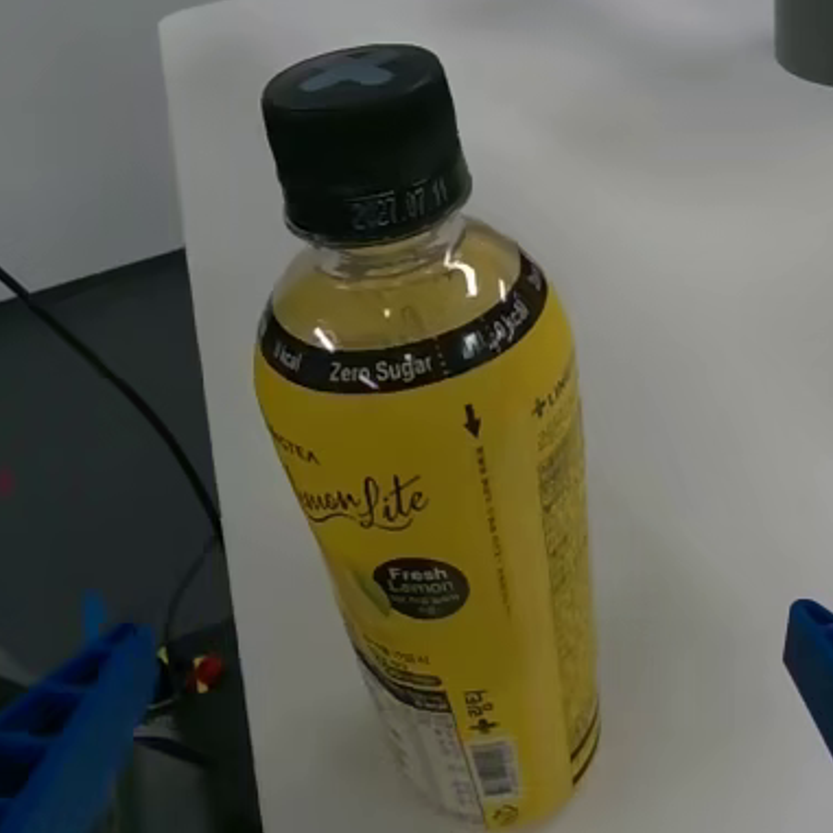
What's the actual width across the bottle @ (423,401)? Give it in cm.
Best guess: 5.8 cm.
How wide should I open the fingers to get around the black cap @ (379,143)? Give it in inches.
About 1.1 in.
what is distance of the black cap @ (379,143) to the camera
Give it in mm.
Close to 129 mm.
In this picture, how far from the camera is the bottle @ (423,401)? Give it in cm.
That's 14.4 cm.
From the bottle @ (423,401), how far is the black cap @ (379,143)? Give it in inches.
1.7 in
